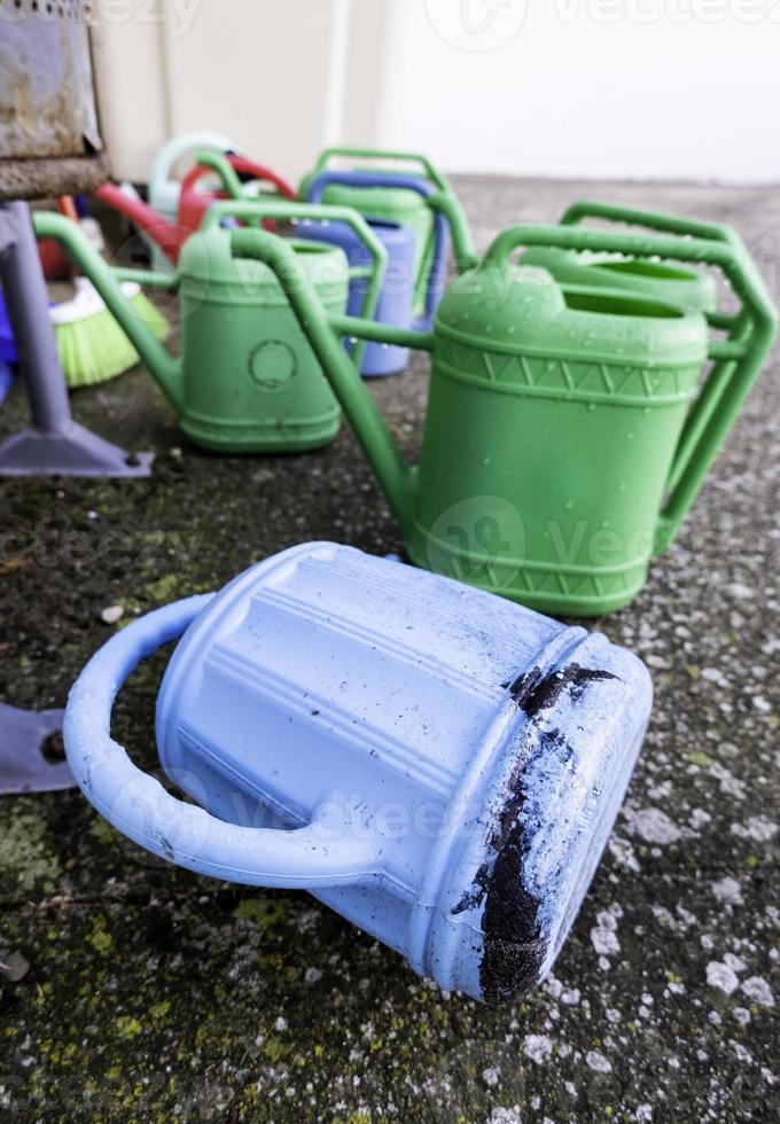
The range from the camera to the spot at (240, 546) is 108 centimetres.
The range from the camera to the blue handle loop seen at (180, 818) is 58 centimetres.
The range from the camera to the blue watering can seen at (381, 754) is 60 centimetres.
